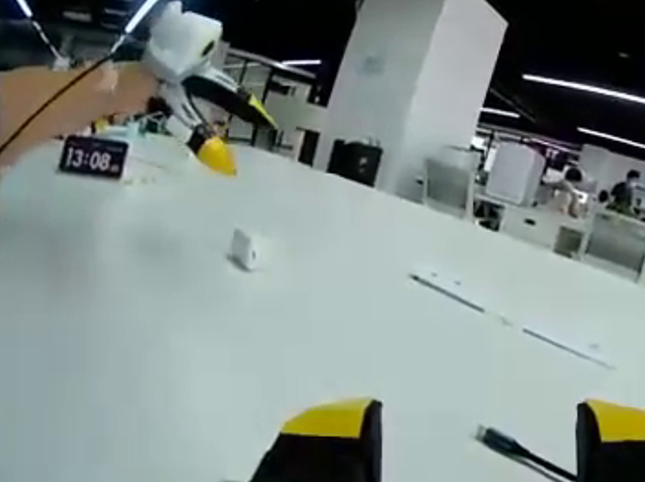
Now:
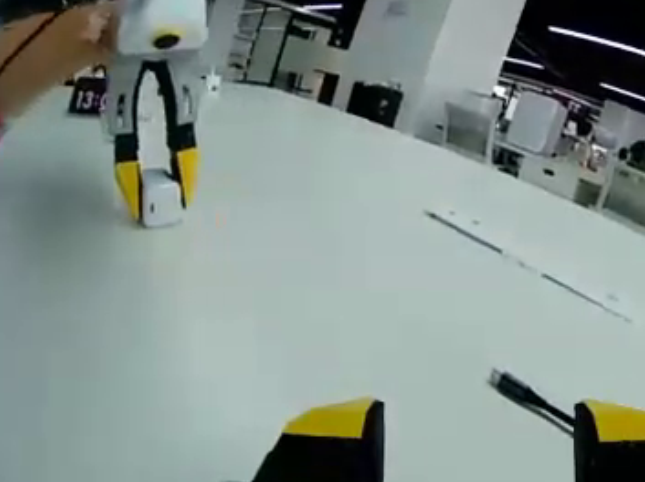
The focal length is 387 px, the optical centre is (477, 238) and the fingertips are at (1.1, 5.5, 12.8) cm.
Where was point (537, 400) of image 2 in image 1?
[523, 451]
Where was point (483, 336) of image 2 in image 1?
[468, 394]
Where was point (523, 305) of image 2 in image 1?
[506, 363]
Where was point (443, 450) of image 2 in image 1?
out of view
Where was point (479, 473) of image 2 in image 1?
out of view
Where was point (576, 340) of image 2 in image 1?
[559, 392]
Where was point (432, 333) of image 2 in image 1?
[420, 394]
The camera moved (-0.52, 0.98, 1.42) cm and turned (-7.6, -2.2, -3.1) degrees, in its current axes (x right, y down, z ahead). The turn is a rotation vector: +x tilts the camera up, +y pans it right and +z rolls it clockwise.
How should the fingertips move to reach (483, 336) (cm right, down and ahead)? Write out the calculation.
In image 1: (468, 394)
Lens distortion: small
With the camera's turn undone = (468, 394) rotated by (7.6, 2.2, 3.1) degrees = (476, 337)
Parallax in x = 476 - 483 = -7 px, too small to triangulate
Depth: about 27.4 cm
Right of the camera: about 0.4 cm
Down from the camera: about 7.2 cm
From the fingertips = (right, down, depth) - fingertips = (0.4, 7.2, 27.4) - (1.1, 5.5, 12.8) = (-0.7, 1.7, 14.6) cm
Between the fingers? no
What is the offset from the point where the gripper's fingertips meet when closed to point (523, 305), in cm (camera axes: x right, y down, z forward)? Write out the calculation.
In image 1: (506, 363)
Lens distortion: small
With the camera's turn undone = (506, 363) rotated by (7.6, 2.2, 3.1) degrees = (515, 310)
Parallax in x = 515 - 523 = -8 px, too small to triangulate
Depth: about 34.7 cm
Right of the camera: about 4.1 cm
Down from the camera: about 6.2 cm
From the fingertips = (right, down, depth) - fingertips = (4.1, 6.2, 34.7) - (1.1, 5.5, 12.8) = (3.0, 0.7, 21.9) cm
Between the fingers? no
